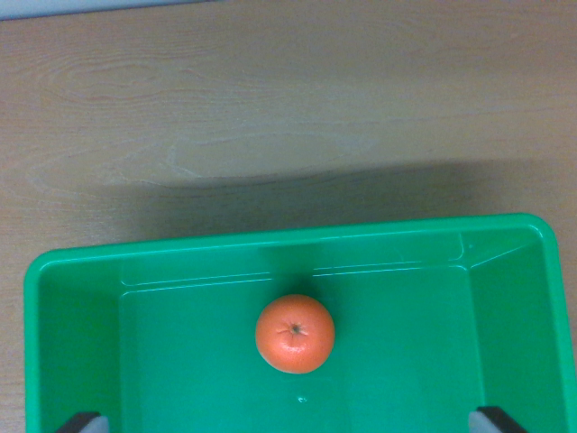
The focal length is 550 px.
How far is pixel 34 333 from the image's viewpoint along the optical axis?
0.415m

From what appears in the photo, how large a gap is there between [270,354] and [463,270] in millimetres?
210

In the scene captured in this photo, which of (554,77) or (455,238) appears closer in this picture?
(455,238)

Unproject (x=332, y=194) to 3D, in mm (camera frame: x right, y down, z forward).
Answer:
(41, -29, 558)

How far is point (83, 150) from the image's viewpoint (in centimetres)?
57.0

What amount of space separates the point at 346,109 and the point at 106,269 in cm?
28.3

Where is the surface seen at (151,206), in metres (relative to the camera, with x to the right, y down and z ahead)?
(-0.143, -0.017, 0.561)

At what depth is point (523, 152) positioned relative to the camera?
56.0 centimetres

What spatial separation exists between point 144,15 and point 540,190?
17.60 inches

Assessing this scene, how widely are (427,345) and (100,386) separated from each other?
305mm

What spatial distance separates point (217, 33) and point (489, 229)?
34.7 centimetres

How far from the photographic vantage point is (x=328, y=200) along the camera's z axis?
21.94 inches

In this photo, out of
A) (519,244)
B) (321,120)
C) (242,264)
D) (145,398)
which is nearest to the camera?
(519,244)

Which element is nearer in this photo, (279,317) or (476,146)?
(279,317)

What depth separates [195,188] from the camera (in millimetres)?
562

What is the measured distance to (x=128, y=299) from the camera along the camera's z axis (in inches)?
21.44

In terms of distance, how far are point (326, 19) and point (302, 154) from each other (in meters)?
0.148

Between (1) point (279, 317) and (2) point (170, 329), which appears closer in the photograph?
(1) point (279, 317)

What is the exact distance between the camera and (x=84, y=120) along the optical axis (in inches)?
22.62

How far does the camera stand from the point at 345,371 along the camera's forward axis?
0.531 meters

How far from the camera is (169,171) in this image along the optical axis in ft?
1.853

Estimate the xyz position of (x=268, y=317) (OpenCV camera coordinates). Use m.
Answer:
(-0.021, 0.083, 0.483)

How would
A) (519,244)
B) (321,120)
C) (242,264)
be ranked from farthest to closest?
(321,120), (242,264), (519,244)
